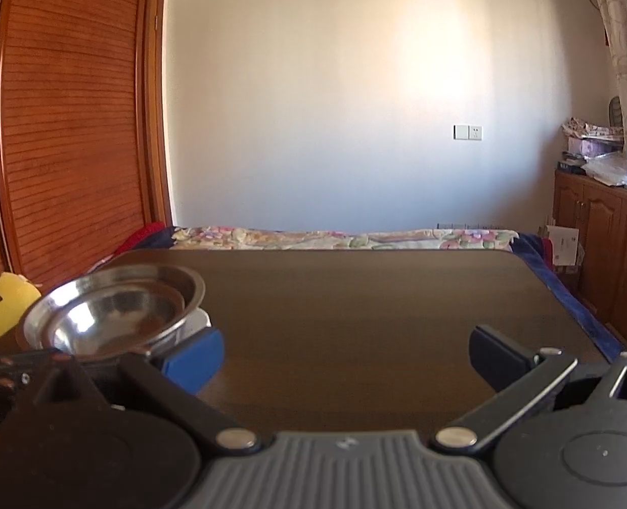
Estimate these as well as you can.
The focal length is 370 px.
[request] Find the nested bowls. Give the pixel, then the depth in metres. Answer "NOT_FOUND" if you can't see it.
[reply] [114, 309], 0.33m
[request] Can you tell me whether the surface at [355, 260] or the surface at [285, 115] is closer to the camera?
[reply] the surface at [355, 260]
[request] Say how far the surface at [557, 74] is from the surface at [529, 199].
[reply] 0.83m
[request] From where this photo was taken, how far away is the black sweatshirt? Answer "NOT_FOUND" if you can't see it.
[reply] NOT_FOUND
